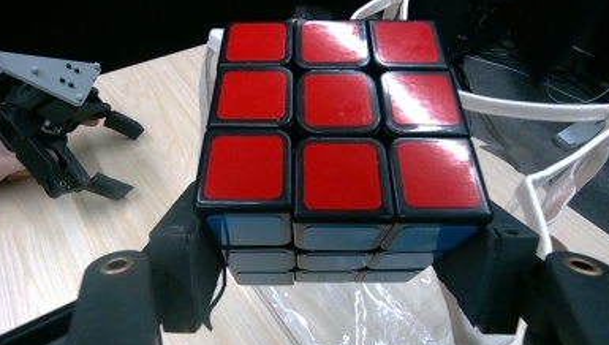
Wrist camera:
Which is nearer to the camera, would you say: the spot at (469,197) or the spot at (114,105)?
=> the spot at (469,197)
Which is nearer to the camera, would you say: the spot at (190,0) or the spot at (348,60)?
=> the spot at (348,60)
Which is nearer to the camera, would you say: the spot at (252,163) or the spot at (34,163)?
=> the spot at (252,163)
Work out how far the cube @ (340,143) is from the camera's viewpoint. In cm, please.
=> approximately 7.6 cm
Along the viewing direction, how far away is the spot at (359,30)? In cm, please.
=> approximately 9.2 cm
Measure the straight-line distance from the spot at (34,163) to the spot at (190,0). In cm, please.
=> approximately 104.6 cm
